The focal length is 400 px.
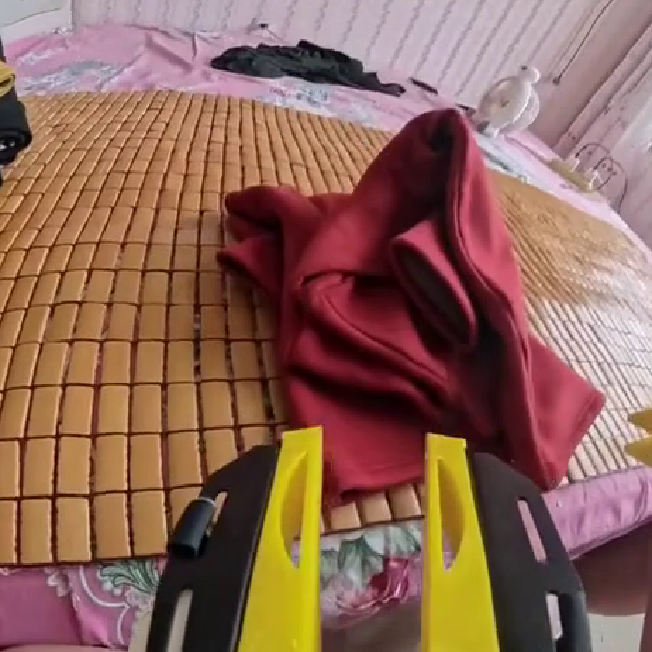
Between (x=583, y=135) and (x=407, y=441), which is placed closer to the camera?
(x=407, y=441)

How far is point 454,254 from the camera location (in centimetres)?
30.8

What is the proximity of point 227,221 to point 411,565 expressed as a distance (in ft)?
1.35

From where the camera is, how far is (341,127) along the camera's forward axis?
2.883 ft

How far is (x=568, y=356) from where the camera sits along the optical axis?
502mm

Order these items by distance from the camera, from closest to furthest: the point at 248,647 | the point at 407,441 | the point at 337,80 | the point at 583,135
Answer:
the point at 248,647
the point at 407,441
the point at 337,80
the point at 583,135

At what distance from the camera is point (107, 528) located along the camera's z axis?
0.21m

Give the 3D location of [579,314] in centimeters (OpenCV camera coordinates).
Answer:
(43.3, -4.0, 60.7)

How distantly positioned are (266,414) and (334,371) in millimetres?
61

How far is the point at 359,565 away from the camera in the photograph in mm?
247

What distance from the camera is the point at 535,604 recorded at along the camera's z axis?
5.5 cm

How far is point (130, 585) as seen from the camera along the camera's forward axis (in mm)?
196

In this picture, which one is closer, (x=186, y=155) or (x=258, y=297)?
(x=258, y=297)

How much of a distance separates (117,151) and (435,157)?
472 millimetres

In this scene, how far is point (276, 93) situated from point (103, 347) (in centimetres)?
89.6

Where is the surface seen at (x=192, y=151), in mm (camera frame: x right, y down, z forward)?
(-208, -277, 590)

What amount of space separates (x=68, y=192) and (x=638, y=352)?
3.106 feet

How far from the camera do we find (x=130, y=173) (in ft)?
1.66

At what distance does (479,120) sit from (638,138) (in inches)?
44.94

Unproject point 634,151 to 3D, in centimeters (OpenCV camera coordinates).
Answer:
(163.3, -110.1, 173.9)

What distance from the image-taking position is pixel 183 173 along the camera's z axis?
53.1 cm

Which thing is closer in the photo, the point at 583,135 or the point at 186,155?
the point at 186,155

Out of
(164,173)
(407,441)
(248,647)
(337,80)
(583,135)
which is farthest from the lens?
(583,135)
